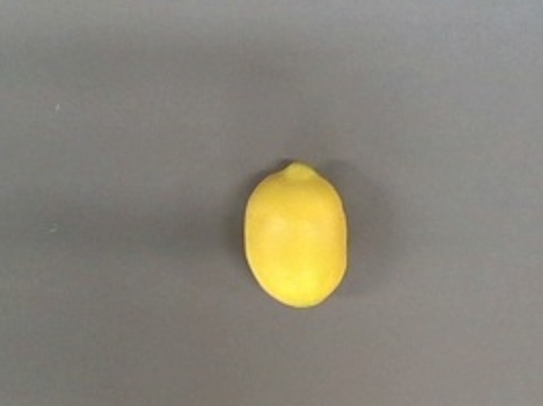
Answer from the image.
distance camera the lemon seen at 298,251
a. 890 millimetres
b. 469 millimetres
b. 469 millimetres

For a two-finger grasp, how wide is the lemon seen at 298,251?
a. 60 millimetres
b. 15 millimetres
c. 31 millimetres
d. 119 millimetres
a. 60 millimetres

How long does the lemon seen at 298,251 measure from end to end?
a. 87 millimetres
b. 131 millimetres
a. 87 millimetres

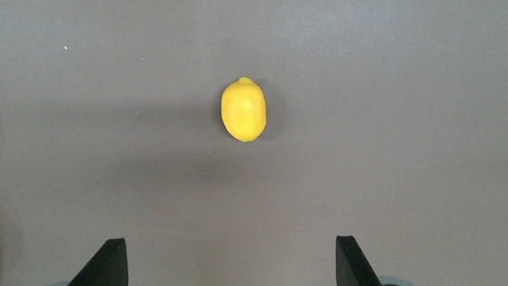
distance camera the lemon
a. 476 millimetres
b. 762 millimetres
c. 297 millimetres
a. 476 millimetres

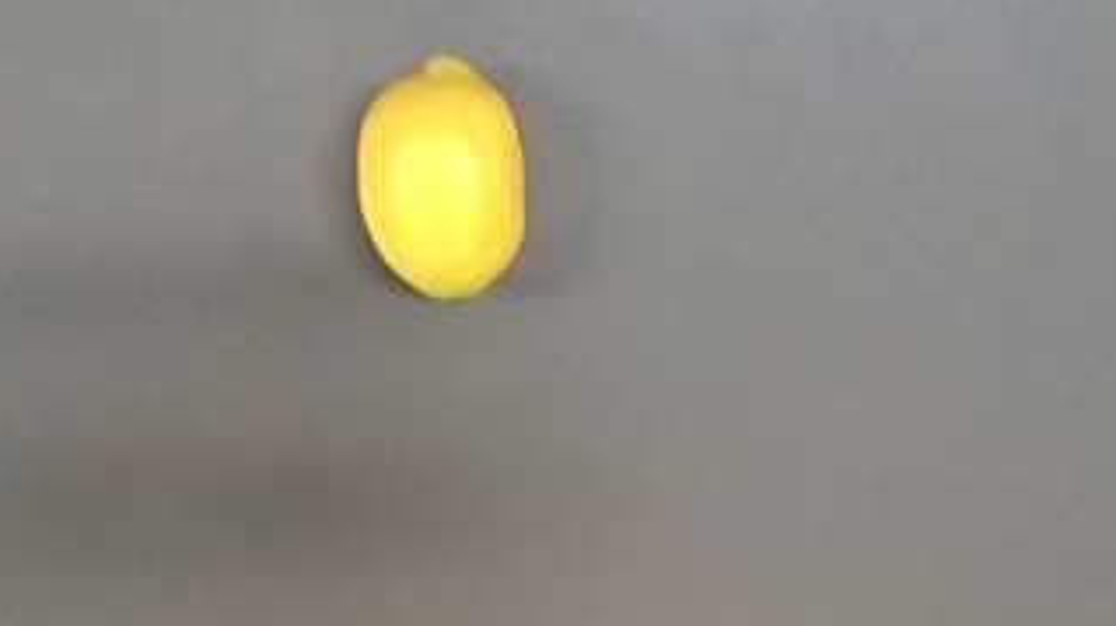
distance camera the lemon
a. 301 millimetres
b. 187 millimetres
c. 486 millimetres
c. 486 millimetres

